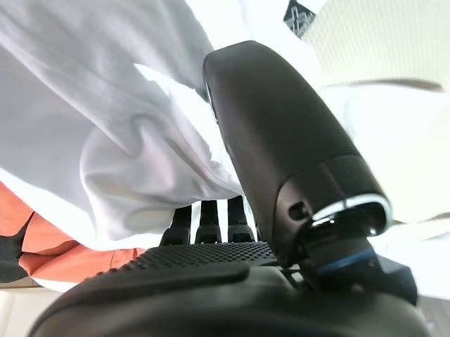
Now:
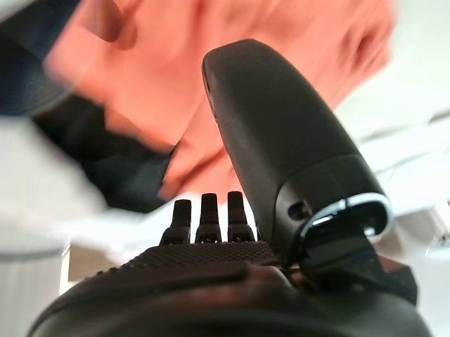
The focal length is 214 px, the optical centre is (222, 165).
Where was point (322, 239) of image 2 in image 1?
on the gripper
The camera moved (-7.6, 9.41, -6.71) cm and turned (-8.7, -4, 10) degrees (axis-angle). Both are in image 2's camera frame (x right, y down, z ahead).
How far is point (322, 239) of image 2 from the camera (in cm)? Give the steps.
Same point in image 1: it moves with the camera, so can't triangulate
Depth ≈ 5.0 cm
